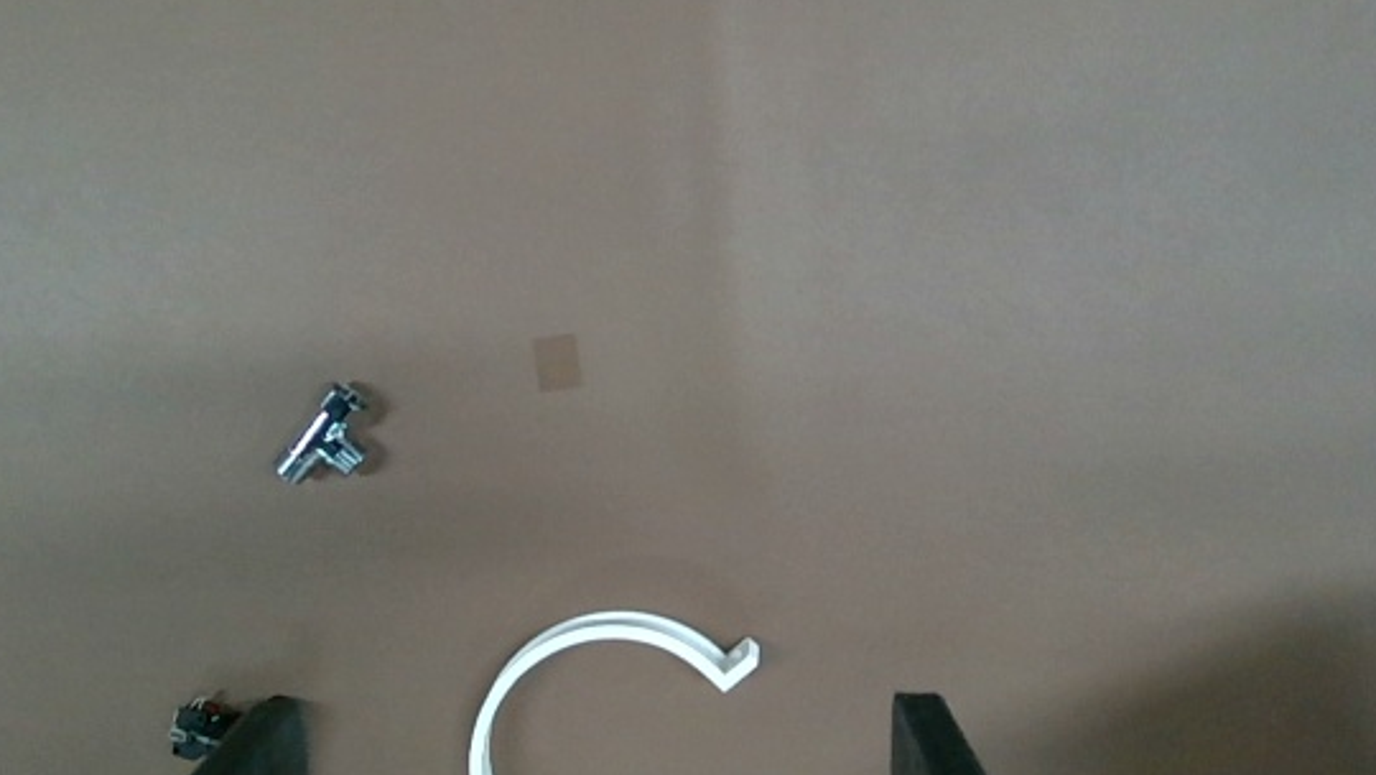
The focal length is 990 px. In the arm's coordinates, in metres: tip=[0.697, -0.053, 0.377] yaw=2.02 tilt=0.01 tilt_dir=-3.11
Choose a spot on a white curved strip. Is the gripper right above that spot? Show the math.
White curved strip: at (724, 669)
Where the gripper would land: (648, 398)
Offset right in the image ~ 0.040 m
Offset up in the image ~ -0.147 m
Image right, in the arm's axes = (cos(yaw), sin(yaw)) = (cos(2.02), sin(2.02)) = (-0.434, 0.901)
Image up, in the arm's axes = (-sin(yaw), cos(yaw)) = (-0.901, -0.434)
Move = offset right * image right + offset up * image up = 0.040 * (-0.434, 0.901) + (-0.147) * (-0.901, -0.434) = (0.115, 0.100) m
Target = tip + move = (0.697, -0.053) + (0.115, 0.100) = (0.812, 0.047) m
Length of the move = sqrt(0.115**2 + 0.100**2) = 0.152 m
Lined up (within 0.02 m)? 0.152 >= 0.02, so no
